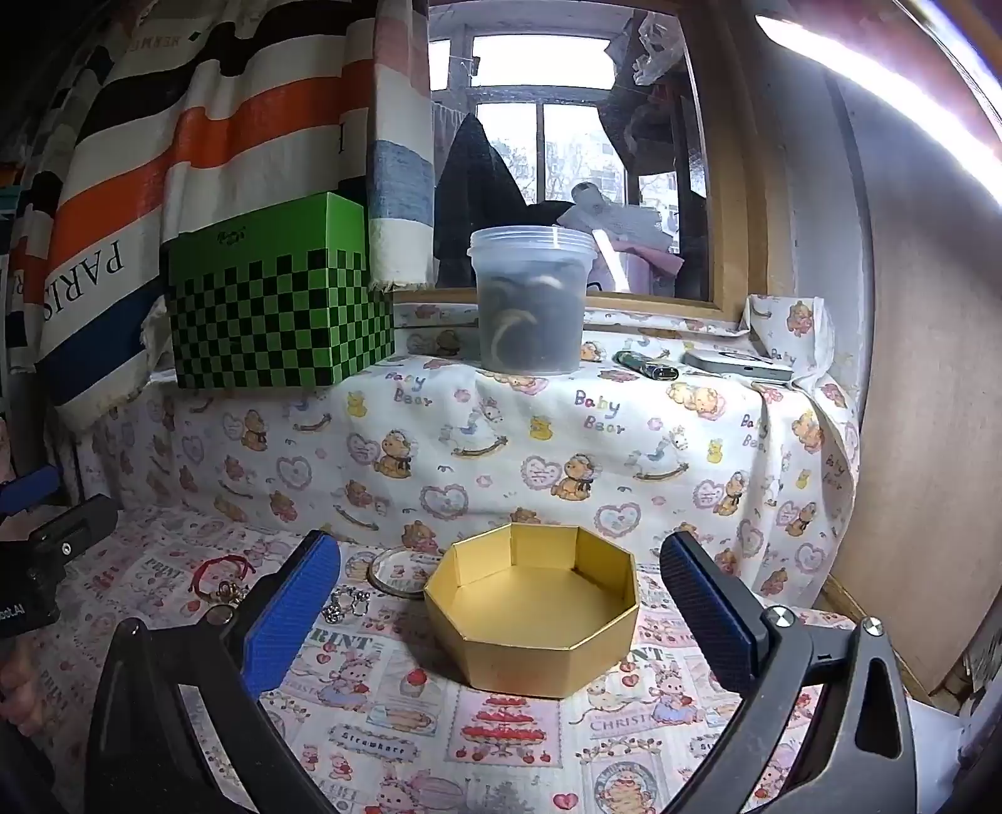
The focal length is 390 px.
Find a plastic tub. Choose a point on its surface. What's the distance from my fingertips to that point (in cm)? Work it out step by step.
Where the fingertips would meet: pixel (504, 527), depth ≈ 12.9 cm
Plastic tub: pixel (530, 270), depth ≈ 24.5 cm
Ahead = object depth - fingertip depth = 24.5 - 12.9 = 11.6 cm
Right of the fingertips ≈ 1.9 cm
Down from the fingertips ≈ -13.9 cm
Distance = √(ahead² + right² + down²) = √(11.6² + 1.9² + (-13.9)²) = 18.2 cm
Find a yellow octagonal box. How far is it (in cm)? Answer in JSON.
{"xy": [533, 608], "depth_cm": 23.0}
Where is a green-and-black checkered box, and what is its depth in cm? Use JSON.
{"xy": [269, 298], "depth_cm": 22.0}
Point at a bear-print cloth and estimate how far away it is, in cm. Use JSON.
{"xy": [367, 690], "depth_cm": 15.9}
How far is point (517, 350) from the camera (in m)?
0.265
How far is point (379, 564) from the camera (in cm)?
27.3
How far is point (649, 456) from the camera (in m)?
0.253
